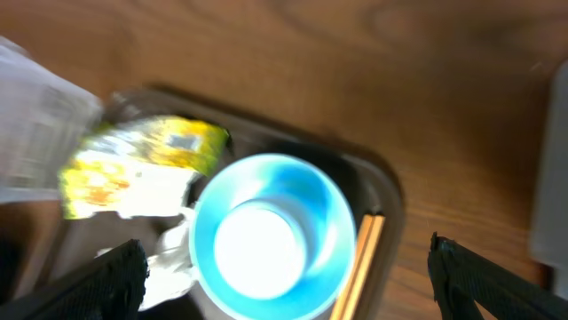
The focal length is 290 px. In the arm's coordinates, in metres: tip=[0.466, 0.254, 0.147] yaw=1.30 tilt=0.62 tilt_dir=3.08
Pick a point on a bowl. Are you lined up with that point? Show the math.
Bowl: pixel (272, 234)
Spot straight below the gripper: (299, 242)
Offset right in the image ~ -0.015 m
Offset up in the image ~ 0.005 m
Image right, in the arm's axes = (cos(yaw), sin(yaw)) = (cos(1.30), sin(1.30)) = (0.267, 0.964)
Image up, in the arm's axes = (-sin(yaw), cos(yaw)) = (-0.964, 0.267)
Move = offset right * image right + offset up * image up = -0.015 * (0.267, 0.964) + 0.005 * (-0.964, 0.267) = (-0.009, -0.013) m
New position = tip + move = (0.466, 0.254) + (-0.009, -0.013) = (0.457, 0.241) m
Length of the move = sqrt((-0.009)**2 + (-0.013)**2) = 0.016 m
Lined up (within 0.02 m)? 0.016 < 0.02, so yes
